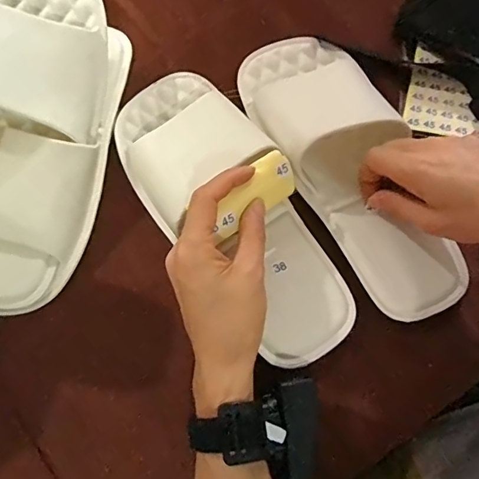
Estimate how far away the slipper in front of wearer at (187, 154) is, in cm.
36.3
